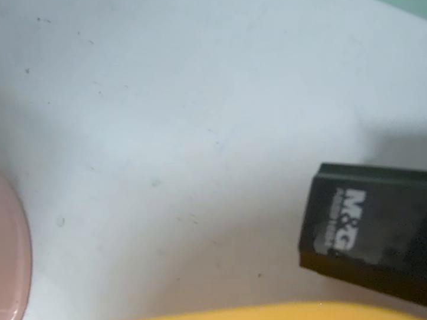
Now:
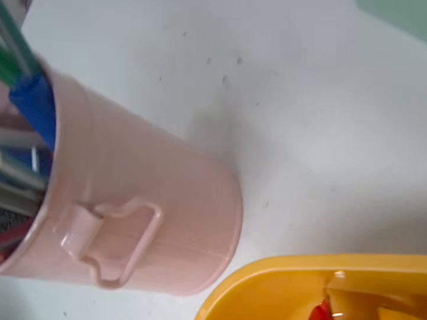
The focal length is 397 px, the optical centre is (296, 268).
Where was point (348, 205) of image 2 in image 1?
[177, 206]
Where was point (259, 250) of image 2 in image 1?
[63, 290]
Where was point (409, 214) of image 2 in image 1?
[263, 206]
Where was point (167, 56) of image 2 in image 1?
out of view
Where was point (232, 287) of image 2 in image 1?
out of view
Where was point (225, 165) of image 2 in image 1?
out of view
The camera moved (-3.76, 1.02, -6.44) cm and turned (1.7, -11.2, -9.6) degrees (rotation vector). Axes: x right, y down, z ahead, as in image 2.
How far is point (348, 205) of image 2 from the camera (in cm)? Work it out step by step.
In image 1: (177, 206)
Lens distortion: small, but non-square pixels can throw off triangulation
Depth by eye ≈ 20.8 cm
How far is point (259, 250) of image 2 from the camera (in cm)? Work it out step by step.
In image 1: (63, 290)
Lens distortion: small
Without the rotation = (63, 290) rotated by (-1.7, 11.2, 9.6) degrees = (156, 270)
Disparity in x = 156 - 259 = -103 px
Pixels from centre = 156 - 296 = -140 px
Depth = (focal length × move right - pixels from centre × move ahead) / disparity = (397 × (-3.76) - (-140) × (-6.44)) / (-103) = (-1492.72 - 901.6) / (-103) = -2394.32 / (-103) = 23.2 cm
